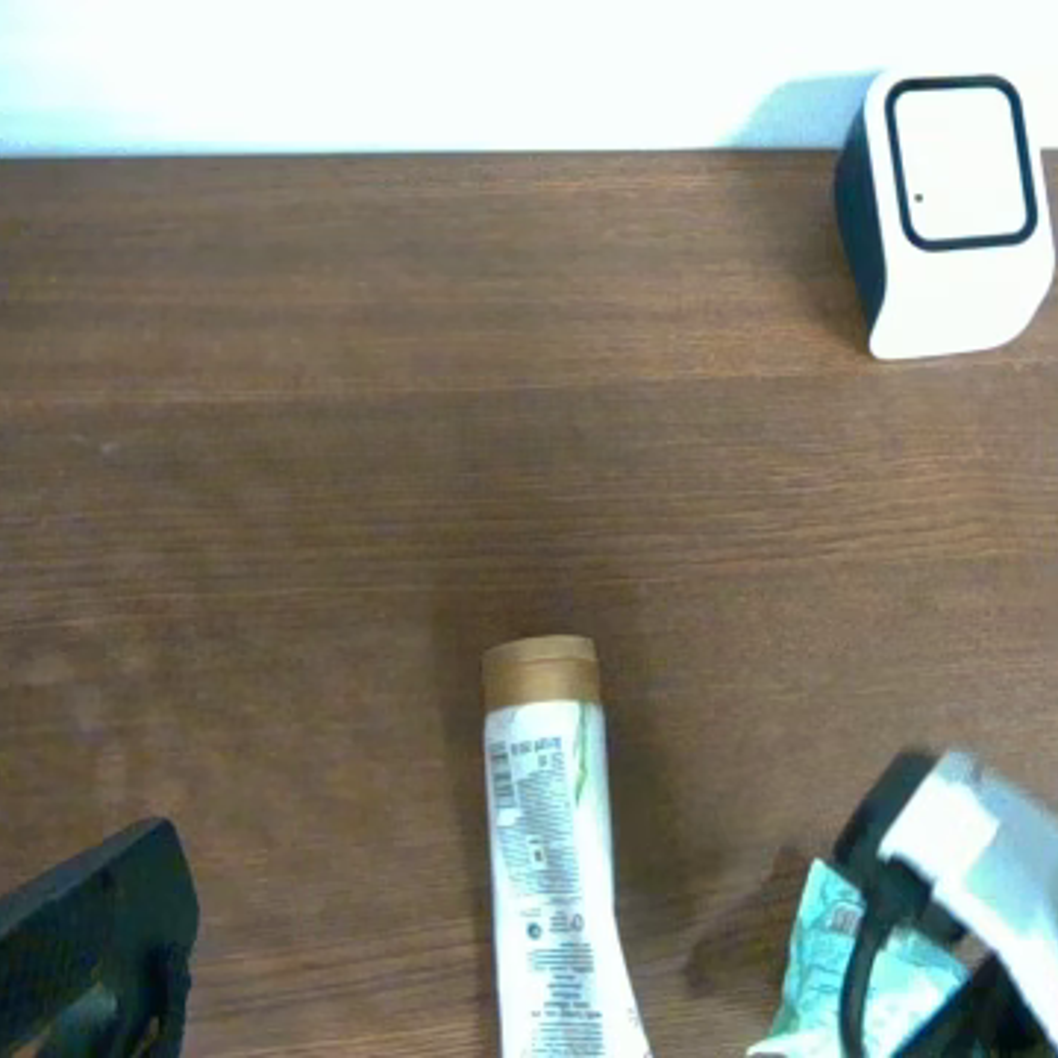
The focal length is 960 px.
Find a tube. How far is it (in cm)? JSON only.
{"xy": [565, 994], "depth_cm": 34.8}
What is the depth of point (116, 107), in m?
0.469
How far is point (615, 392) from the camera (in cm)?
48.1
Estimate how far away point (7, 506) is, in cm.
42.3
